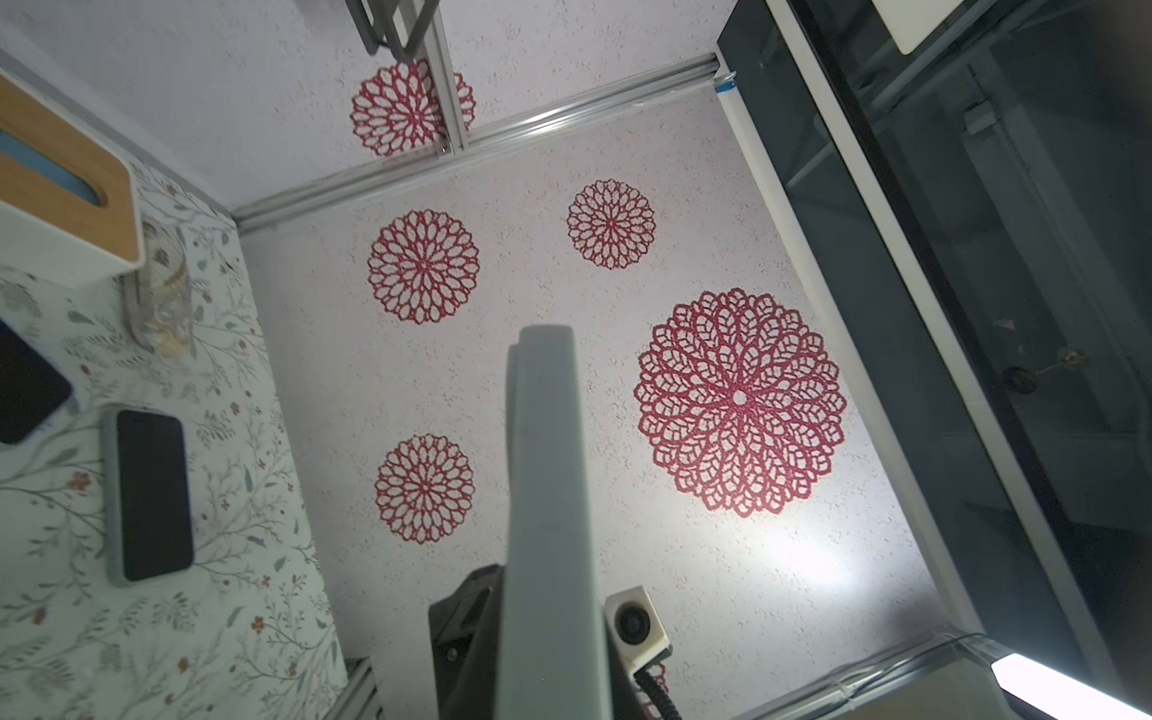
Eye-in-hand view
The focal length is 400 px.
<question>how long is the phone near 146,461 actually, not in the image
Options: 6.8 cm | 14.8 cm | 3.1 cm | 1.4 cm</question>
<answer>14.8 cm</answer>
